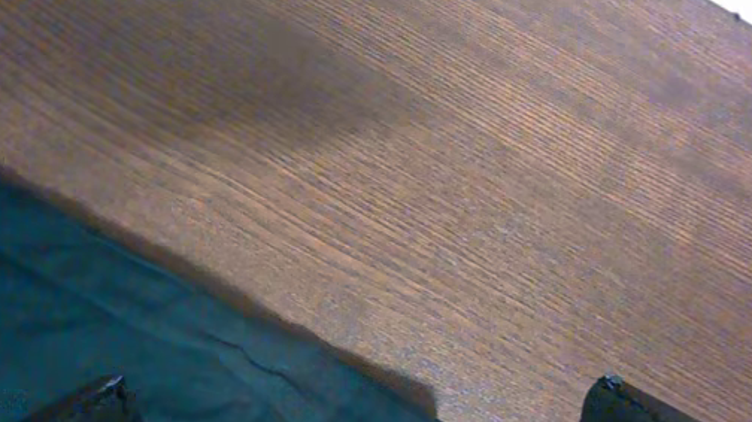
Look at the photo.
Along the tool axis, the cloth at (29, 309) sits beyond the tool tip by 10 centimetres.
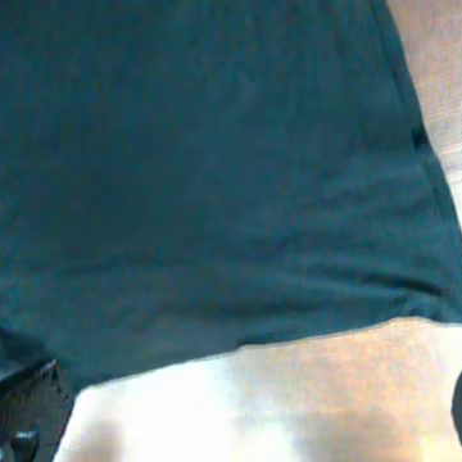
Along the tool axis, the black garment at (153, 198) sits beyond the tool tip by 22 centimetres.
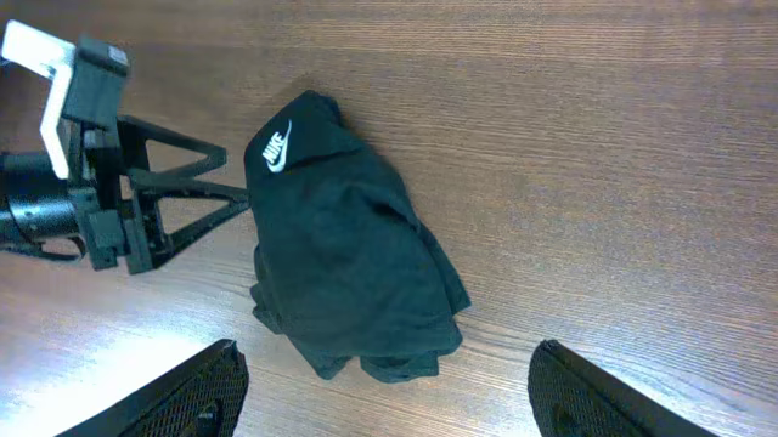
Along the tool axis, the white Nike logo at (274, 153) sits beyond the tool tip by 28 centimetres.
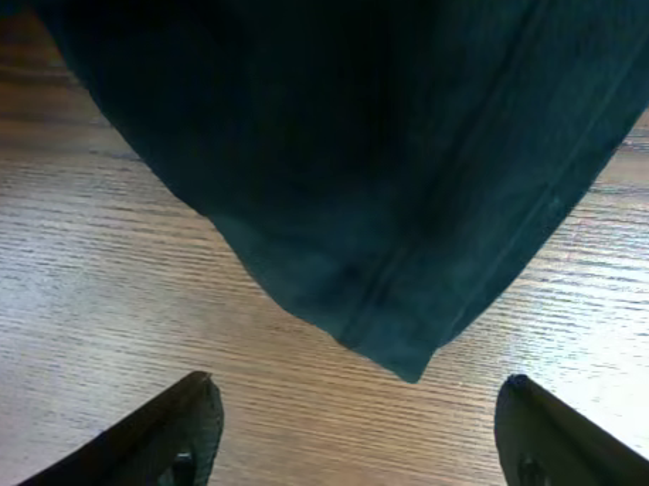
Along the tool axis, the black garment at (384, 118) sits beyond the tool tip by 4 centimetres.
